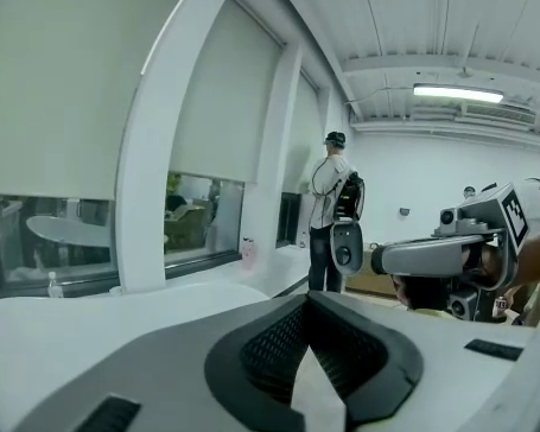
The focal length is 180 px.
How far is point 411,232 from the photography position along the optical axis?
2.59 metres

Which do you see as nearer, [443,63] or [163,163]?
[163,163]

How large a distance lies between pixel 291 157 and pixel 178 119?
1.18 meters

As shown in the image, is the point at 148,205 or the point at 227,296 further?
the point at 227,296

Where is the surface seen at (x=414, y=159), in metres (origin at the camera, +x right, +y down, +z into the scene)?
(2.611, -1.028, 2.487)

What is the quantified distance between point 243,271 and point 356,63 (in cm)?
262.6

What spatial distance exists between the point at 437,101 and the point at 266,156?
2.95 meters

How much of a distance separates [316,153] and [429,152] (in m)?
2.31

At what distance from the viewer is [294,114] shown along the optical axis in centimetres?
175.2

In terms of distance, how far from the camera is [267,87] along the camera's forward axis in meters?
1.38

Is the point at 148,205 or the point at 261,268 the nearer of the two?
the point at 148,205

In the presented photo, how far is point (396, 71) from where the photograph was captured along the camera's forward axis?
4.455 feet

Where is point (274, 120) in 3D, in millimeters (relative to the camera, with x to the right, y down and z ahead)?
(16, -818, 1424)

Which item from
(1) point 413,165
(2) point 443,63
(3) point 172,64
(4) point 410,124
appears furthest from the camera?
(1) point 413,165

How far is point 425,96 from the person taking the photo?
1759mm

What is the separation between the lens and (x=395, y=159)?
2677mm

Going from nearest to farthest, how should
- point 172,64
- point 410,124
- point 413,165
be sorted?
point 172,64
point 410,124
point 413,165

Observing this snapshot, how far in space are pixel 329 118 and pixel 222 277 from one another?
2.18 meters

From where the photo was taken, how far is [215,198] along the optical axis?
4.971 ft

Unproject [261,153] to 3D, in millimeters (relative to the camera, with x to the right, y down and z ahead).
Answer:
(-83, -535, 1505)

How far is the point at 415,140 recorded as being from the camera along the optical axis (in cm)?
243.9

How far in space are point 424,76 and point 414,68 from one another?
503mm

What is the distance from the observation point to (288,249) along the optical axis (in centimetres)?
212.9
